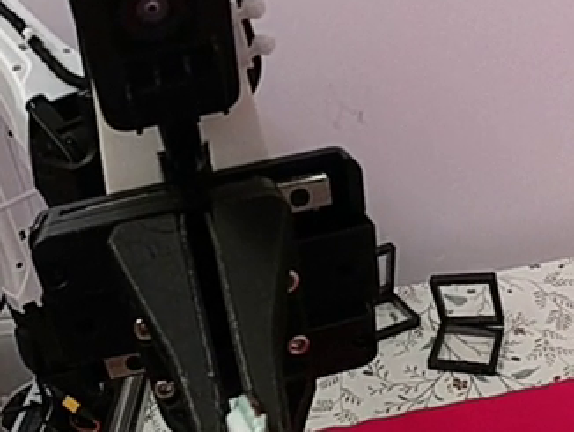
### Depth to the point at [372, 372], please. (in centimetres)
approx. 58.5 centimetres

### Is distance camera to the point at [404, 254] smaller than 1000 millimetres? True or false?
true

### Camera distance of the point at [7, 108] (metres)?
approx. 0.321 metres

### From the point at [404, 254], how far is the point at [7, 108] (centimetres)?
approx. 56.8 centimetres

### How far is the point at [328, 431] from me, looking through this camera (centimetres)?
approx. 51.7 centimetres

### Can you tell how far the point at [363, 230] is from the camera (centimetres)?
approx. 17.6 centimetres

